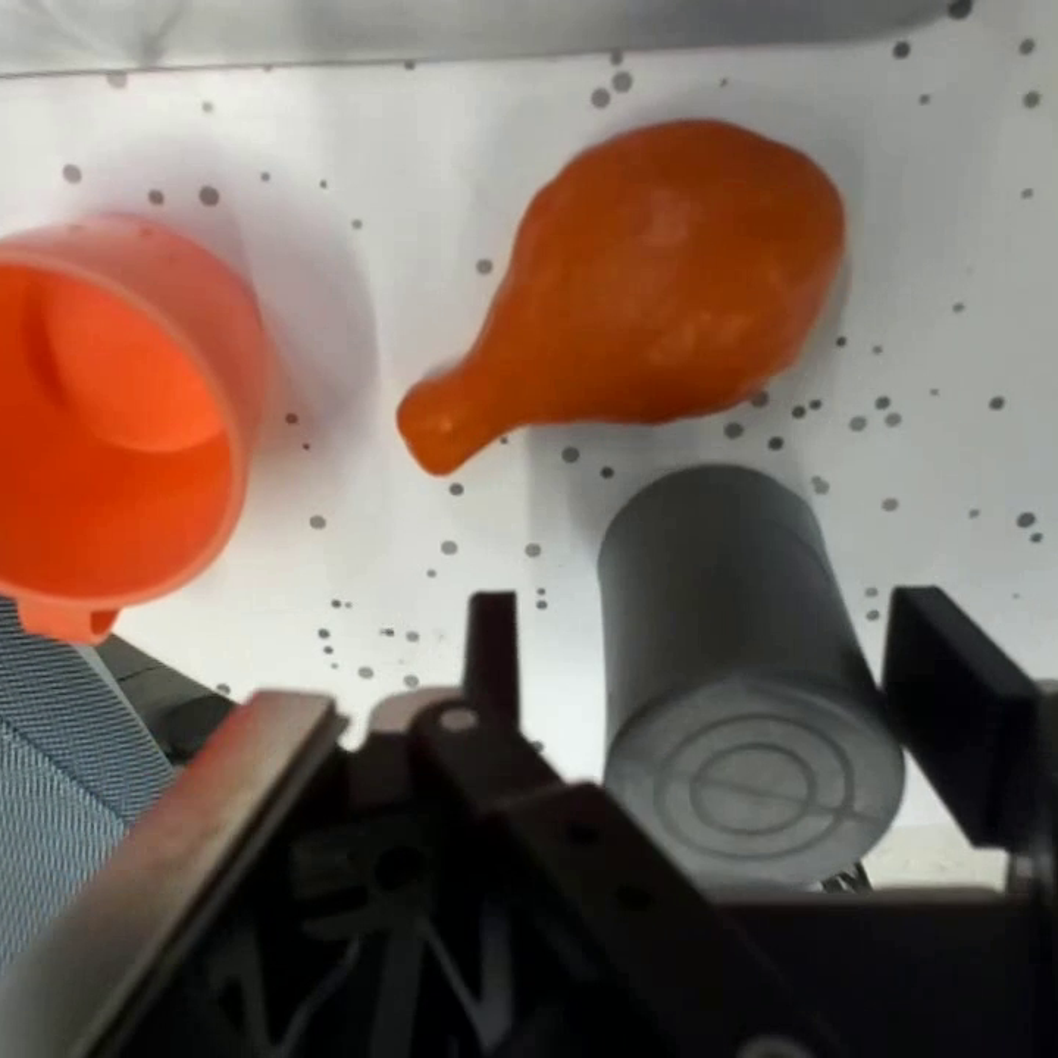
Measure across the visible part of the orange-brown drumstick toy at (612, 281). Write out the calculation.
True size ≈ 4.1 cm
Edges: (582, 151), (645, 423)
Size in the image = sqrt((645 - 582)^2 + (423 - 151)^2) = 279 px
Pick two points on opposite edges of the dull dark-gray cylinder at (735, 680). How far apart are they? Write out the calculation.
True size ≈ 4.0 cm
Edges: (607, 727), (854, 638)
Size in the image = sqrt((854 - 607)^2 + (727 - 638)^2) = 263 px
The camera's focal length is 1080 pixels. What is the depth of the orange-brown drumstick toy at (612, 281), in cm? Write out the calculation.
Distance from the camera = focal length * true size / size in the image = 1080 * 4.1 / 279 = 15.9 cm
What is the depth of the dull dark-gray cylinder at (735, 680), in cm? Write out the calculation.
Distance from the camera = focal length * true size / size in the image = 1080 * 4.0 / 263 = 16.4 cm
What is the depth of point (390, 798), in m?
0.115
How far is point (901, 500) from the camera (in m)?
0.201
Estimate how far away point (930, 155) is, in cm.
16.7
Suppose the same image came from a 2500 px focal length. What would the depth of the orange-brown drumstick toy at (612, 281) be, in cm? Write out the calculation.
Distance from the camera = focal length * true size / size in the image = 2500 * 4.1 / 279 = 36.7 cm
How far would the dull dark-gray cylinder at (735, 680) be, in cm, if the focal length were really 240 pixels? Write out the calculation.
Distance from the camera = focal length * true size / size in the image = 240 * 4.0 / 263 = 3.7 cm
